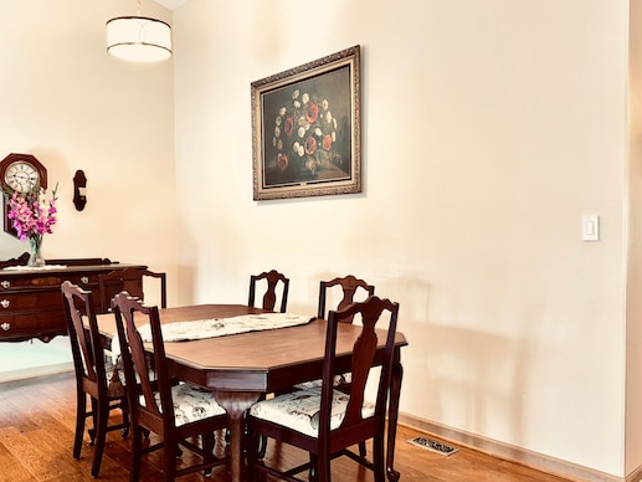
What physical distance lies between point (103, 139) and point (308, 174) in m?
2.08

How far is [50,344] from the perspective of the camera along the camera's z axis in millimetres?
4713

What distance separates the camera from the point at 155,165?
5339mm

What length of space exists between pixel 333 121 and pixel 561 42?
152 centimetres

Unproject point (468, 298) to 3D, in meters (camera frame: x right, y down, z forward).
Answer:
(0.80, 0.31, 3.13)

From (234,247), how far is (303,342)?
8.05 feet

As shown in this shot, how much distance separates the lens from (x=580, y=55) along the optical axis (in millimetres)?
2700

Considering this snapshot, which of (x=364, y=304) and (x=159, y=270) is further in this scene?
(x=159, y=270)

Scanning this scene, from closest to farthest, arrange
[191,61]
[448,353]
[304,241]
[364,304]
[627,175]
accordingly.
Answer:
[364,304], [627,175], [448,353], [304,241], [191,61]

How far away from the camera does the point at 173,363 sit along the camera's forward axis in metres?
2.23

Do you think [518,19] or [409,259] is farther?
[409,259]

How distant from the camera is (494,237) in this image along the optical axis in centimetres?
302

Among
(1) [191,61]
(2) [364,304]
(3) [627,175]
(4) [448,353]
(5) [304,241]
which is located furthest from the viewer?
(1) [191,61]

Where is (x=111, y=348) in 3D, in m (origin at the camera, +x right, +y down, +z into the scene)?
(-1.02, 0.52, 2.78)

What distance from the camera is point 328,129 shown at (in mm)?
3886

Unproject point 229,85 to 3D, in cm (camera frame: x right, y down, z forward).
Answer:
(-76, -129, 479)

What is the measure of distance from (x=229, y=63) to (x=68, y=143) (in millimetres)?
1488

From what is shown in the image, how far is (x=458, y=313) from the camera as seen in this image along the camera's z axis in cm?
318

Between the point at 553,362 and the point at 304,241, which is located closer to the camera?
the point at 553,362

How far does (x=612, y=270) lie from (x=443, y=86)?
1331 mm

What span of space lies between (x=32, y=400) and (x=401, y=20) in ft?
11.5

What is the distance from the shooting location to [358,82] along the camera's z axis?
3.67 metres

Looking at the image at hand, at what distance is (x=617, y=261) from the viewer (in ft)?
8.46
